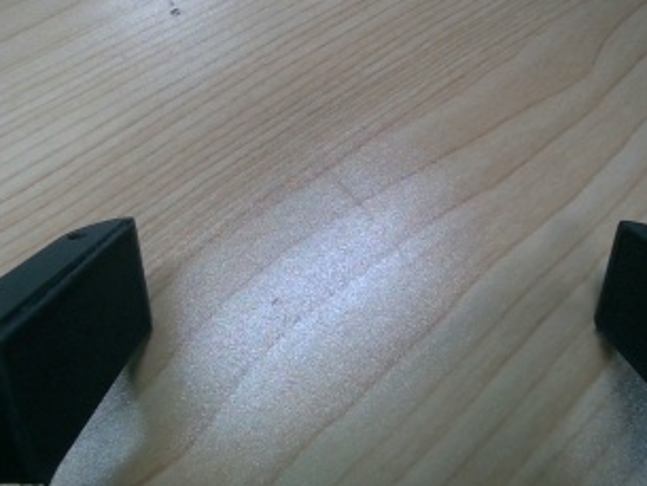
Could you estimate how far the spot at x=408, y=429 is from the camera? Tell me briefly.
The distance between the lens and the spot at x=408, y=429 is 0.088 m.

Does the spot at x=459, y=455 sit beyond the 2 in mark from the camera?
yep

